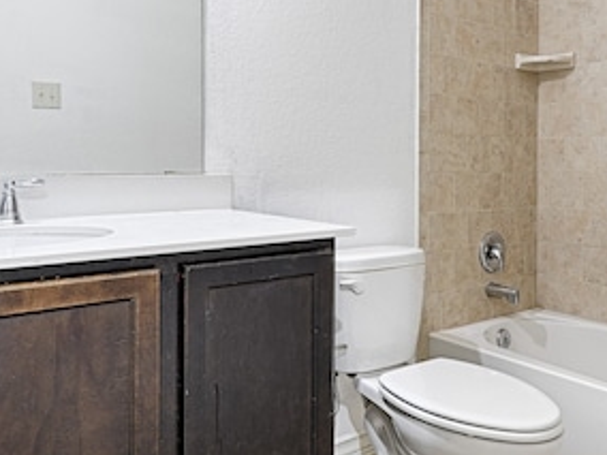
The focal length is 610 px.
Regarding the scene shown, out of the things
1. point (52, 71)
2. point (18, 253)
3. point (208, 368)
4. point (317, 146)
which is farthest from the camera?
point (317, 146)

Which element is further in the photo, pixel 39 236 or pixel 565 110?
pixel 565 110

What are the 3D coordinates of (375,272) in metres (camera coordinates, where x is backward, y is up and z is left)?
(-1.81, -0.13, -0.21)

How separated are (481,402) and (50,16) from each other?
1430 mm

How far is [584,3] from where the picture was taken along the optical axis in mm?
2382

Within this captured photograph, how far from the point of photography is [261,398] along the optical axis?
127 centimetres

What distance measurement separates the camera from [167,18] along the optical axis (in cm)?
162

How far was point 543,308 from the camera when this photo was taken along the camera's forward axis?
2.64 meters

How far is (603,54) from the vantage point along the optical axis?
2340mm

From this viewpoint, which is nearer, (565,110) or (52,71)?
(52,71)

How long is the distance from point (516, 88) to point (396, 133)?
2.30 ft

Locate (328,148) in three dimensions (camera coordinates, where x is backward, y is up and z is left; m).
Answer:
(-1.96, 0.26, -0.08)

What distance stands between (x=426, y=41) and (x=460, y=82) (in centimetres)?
23

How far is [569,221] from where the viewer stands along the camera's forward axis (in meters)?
2.52

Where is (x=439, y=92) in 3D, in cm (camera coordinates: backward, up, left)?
(-221, 50, -50)

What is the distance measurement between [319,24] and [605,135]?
1263mm

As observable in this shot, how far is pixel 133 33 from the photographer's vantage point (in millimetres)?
1582

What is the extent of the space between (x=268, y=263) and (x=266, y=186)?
0.61 m

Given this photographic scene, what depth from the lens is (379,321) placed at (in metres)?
1.84

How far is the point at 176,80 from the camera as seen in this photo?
164cm

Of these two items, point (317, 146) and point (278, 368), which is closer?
point (278, 368)

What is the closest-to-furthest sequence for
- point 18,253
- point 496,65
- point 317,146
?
point 18,253 < point 317,146 < point 496,65

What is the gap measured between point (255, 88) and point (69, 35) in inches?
20.9
